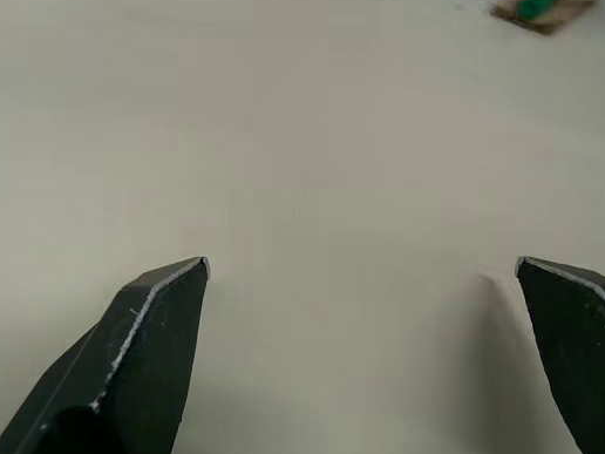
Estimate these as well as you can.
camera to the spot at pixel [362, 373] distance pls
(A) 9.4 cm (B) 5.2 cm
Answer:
A
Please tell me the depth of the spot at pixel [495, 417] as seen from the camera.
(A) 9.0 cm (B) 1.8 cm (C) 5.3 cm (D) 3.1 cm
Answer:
A
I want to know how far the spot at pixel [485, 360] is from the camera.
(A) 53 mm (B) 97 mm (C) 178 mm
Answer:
B
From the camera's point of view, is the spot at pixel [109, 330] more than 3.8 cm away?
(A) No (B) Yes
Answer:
B
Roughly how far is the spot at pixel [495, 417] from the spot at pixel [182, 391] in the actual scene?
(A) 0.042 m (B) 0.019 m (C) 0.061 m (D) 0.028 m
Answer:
C
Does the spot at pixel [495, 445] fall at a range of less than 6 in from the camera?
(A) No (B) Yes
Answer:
B
